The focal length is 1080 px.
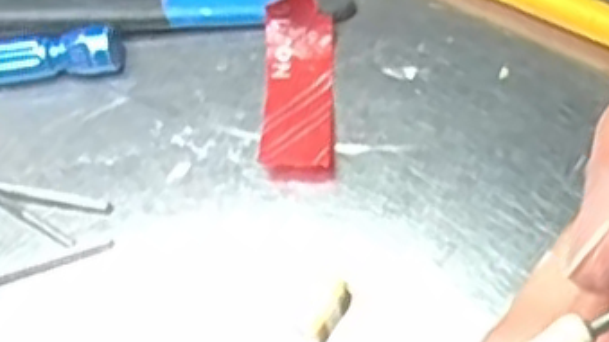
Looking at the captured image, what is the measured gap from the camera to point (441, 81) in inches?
9.77

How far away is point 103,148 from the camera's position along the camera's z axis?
0.825ft

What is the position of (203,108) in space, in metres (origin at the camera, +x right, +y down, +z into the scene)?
(-0.023, -0.014, 0.253)

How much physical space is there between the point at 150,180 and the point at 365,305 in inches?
2.25

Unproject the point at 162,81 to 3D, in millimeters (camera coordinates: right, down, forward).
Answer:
(-33, -21, 259)

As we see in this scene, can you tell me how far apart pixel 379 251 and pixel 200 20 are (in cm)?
7.5

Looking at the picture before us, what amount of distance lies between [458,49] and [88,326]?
0.338 feet

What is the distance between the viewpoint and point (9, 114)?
0.259m

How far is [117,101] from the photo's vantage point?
258 mm

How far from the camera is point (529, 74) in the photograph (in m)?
0.245

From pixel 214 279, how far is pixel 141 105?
0.050 m

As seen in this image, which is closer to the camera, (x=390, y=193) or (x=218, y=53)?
(x=390, y=193)

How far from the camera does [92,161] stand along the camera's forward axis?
25.0 centimetres

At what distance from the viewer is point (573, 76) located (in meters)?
0.243

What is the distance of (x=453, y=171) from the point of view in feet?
0.769

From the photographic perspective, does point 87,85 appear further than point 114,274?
Yes

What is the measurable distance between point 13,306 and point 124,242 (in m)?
0.026

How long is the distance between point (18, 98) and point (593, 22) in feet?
0.442

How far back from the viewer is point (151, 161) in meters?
0.247

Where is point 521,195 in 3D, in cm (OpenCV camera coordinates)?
(4.6, 0.5, 22.9)

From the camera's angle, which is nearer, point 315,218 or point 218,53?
point 315,218
